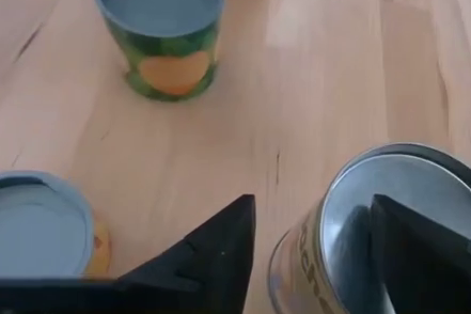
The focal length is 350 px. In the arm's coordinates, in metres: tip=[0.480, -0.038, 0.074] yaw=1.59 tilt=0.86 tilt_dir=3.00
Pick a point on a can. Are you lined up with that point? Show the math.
Can: pixel (332, 307)
Spot straight below the gripper: (316, 217)
Error right in the picture ≈ 0.003 m
Error up in the picture ≈ -0.026 m
Picture right, in the arm's axes = (cos(yaw), sin(yaw)) = (cos(1.59), sin(1.59)) = (-0.019, 1.000)
Picture up, in the arm's axes = (-sin(yaw), cos(yaw)) = (-1.000, -0.019)
Move = error right × picture right + error up × picture up = 0.003 × (-0.019, 1.000) + (-0.026) × (-1.000, -0.019) = (0.026, 0.003) m
Goal = tip + move = (0.480, -0.038) + (0.026, 0.003) = (0.506, -0.035) m
Length of the move = √(0.026² + 0.003²) = 0.026 m
Lined up (within 0.02 m)? 0.026 ≥ 0.02, so no
